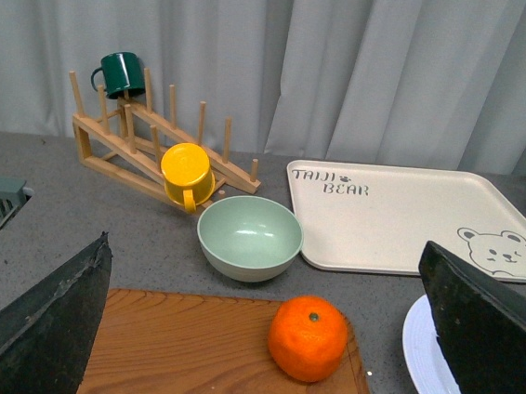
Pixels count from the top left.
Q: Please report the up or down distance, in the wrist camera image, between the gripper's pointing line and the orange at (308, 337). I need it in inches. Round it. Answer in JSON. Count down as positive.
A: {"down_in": 9}
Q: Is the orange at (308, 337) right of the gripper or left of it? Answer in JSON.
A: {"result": "right"}
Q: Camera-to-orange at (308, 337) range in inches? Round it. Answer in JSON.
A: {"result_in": 13}
